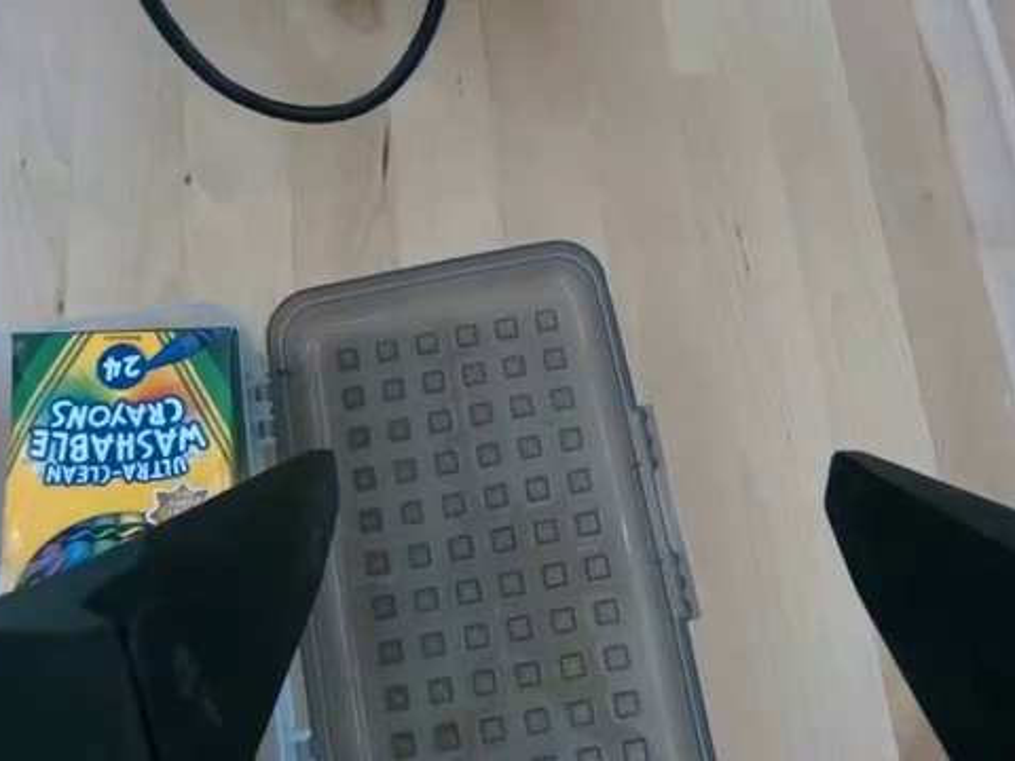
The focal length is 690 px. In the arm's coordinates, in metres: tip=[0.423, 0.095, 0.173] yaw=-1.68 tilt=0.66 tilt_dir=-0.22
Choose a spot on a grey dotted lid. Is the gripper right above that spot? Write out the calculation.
Grey dotted lid: pixel (491, 508)
Spot straight below the gripper: (496, 551)
Offset right in the image ~ -0.003 m
Offset up in the image ~ 0.017 m
Image right, in the arm's axes = (cos(yaw), sin(yaw)) = (cos(-1.68), sin(-1.68)) = (-0.109, -0.994)
Image up, in the arm's axes = (-sin(yaw), cos(yaw)) = (0.994, -0.109)
Move = offset right * image right + offset up * image up = -0.003 * (-0.109, -0.994) + 0.017 * (0.994, -0.109) = (0.017, 0.001) m
New position = tip + move = (0.423, 0.095) + (0.017, 0.001) = (0.440, 0.096) m
Length of the move = sqrt(0.017**2 + 0.001**2) = 0.017 m
Lined up (within 0.02 m)? 0.017 < 0.02, so yes
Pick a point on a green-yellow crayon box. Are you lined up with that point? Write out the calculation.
Green-yellow crayon box: pixel (119, 432)
Spot straight below the gripper: (496, 551)
Offset right in the image ~ -0.129 m
Offset up in the image ~ 0.034 m
Image right, in the arm's axes = (cos(yaw), sin(yaw)) = (cos(-1.68), sin(-1.68)) = (-0.109, -0.994)
Image up, in the arm's axes = (-sin(yaw), cos(yaw)) = (0.994, -0.109)
Move = offset right * image right + offset up * image up = -0.129 * (-0.109, -0.994) + 0.034 * (0.994, -0.109) = (0.048, 0.125) m
New position = tip + move = (0.423, 0.095) + (0.048, 0.125) = (0.471, 0.220) m
Length of the move = sqrt(0.048**2 + 0.125**2) = 0.134 m
Lined up (within 0.02 m)? 0.134 >= 0.02, so no
